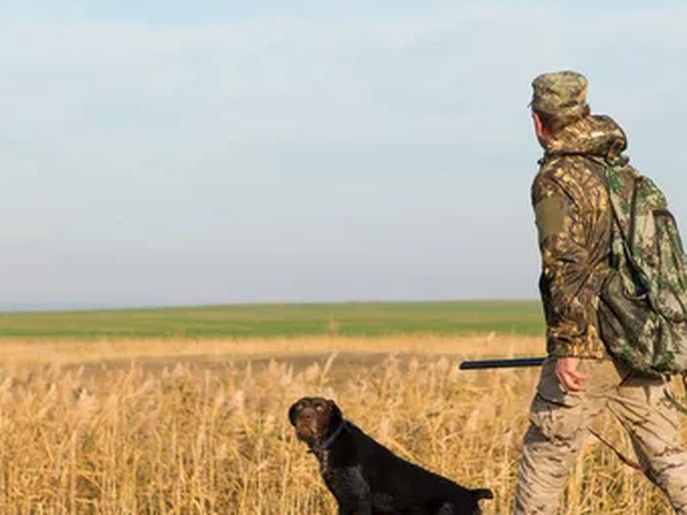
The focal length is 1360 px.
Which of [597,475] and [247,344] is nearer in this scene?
[597,475]

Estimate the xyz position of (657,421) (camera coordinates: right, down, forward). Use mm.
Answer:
(1650, 859, 7062)

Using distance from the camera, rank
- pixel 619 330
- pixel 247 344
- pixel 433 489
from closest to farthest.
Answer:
pixel 619 330 < pixel 433 489 < pixel 247 344

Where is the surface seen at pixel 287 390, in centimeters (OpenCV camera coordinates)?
(-52, 125, 1270)

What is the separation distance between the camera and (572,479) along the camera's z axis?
10.5 metres

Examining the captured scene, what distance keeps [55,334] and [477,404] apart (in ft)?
204

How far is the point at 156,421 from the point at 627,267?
6519 millimetres

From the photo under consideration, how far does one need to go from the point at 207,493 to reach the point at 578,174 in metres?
5.86

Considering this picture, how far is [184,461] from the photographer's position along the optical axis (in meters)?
12.4

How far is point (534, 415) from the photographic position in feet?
23.4

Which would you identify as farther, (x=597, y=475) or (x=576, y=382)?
(x=597, y=475)

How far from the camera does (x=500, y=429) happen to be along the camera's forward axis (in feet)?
38.9

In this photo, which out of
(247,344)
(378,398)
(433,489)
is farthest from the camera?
(247,344)

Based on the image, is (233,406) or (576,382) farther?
(233,406)

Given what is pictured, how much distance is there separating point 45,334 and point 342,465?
6624 cm

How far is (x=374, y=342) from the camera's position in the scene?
151 feet

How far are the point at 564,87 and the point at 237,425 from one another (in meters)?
5.96

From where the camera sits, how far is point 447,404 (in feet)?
40.9

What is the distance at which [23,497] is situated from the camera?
1224 cm

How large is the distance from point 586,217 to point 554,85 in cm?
71

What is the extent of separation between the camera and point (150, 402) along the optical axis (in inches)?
509

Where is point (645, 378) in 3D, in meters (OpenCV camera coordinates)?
(1.58, 0.63, 7.03)

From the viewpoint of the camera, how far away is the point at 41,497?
40.2ft
